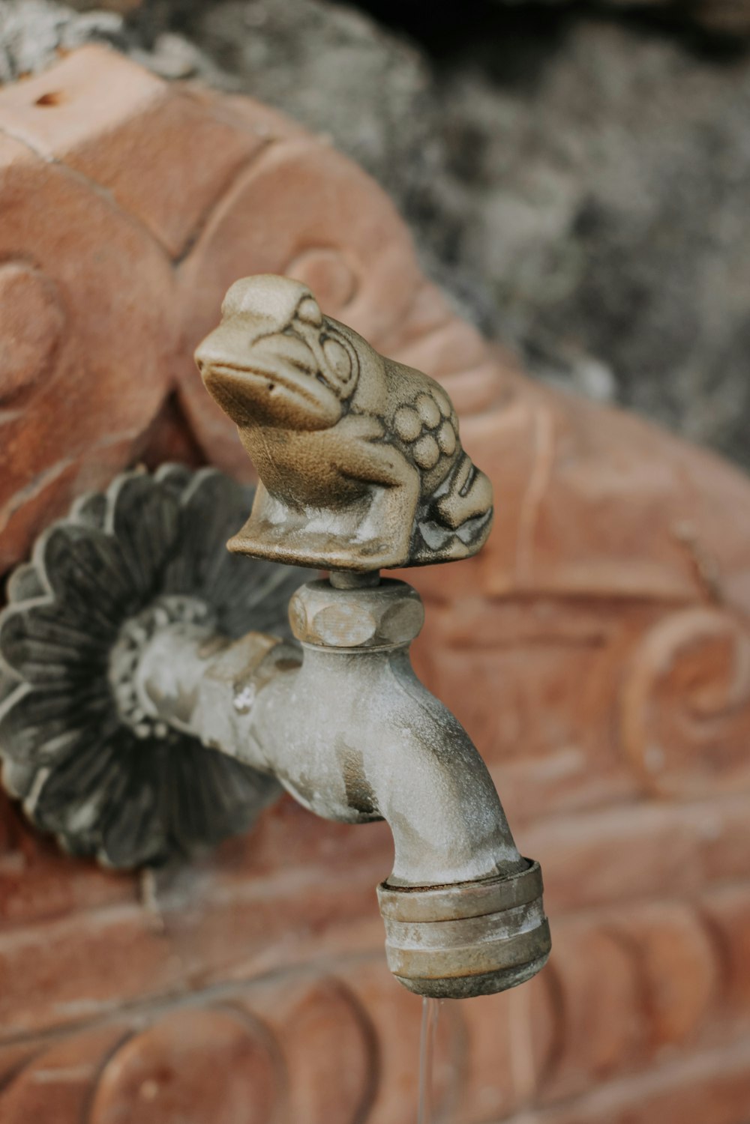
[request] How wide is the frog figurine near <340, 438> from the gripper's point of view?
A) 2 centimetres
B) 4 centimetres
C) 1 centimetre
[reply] B
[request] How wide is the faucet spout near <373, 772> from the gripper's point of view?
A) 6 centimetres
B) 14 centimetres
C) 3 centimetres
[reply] C
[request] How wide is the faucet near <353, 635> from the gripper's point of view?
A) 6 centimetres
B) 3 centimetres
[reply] A
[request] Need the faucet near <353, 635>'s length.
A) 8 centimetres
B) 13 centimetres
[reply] B
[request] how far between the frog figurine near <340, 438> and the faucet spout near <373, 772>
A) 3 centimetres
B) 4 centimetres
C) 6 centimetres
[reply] C
